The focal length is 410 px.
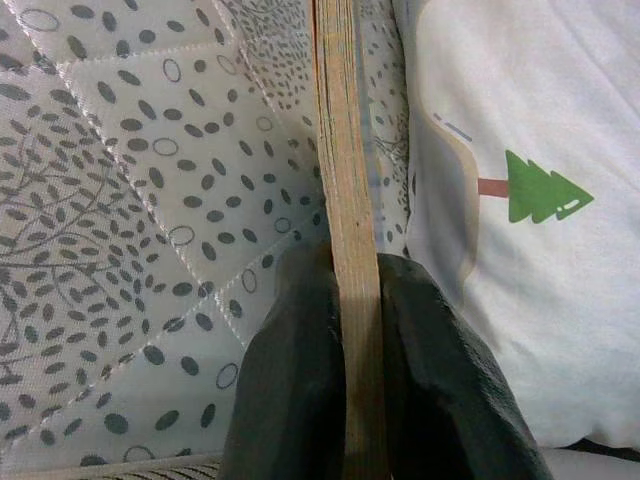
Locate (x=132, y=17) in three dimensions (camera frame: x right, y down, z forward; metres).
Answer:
(-0.074, -0.086, 0.156)

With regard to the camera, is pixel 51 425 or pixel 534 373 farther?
pixel 534 373

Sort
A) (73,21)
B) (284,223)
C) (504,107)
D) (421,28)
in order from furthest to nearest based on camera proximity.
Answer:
1. (421,28)
2. (504,107)
3. (284,223)
4. (73,21)

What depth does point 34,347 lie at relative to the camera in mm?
114

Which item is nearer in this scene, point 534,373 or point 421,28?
point 534,373

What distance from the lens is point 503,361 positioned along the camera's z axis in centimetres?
22.4

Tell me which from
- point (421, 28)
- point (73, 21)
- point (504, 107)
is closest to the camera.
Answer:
point (73, 21)

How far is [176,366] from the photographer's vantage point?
14.0 centimetres

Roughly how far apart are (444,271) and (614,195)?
10.4cm

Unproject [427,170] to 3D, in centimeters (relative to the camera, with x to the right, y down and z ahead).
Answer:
(7.6, -5.0, 29.7)

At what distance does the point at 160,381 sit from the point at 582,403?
8.11 inches

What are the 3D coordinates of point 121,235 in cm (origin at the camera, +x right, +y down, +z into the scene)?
(-6.8, -0.1, 13.6)

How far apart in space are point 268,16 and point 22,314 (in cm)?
17.9

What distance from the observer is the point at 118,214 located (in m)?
0.137

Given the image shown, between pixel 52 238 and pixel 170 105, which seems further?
pixel 170 105

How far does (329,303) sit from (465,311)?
204mm

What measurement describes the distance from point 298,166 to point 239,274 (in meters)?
0.067

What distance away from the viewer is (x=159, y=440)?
0.131m

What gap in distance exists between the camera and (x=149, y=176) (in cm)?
14.7

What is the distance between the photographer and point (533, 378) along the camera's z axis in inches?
8.50

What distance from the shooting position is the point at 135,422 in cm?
12.8

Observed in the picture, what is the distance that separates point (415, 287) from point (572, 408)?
195 mm

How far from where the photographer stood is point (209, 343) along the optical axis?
14.9 centimetres
